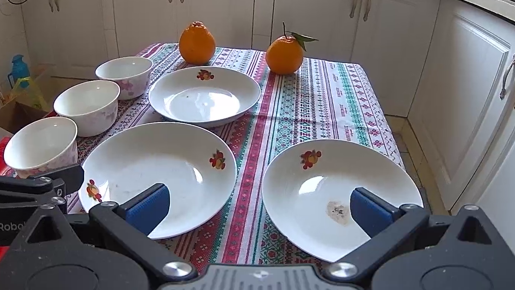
(1) In the real world, how wide is the orange at column 196, row 45?
A) 8.0 cm
B) 3.9 cm
C) 1.9 cm
Solution: A
(2) So which is further, the white plate at column 179, row 156 or the orange at column 196, row 45?
A) the white plate
B) the orange
Solution: B
(3) From where this photo was taken, how far away is the bowl at column 82, row 105?
A) 18.9 cm
B) 80.3 cm
C) 38.9 cm
Solution: C
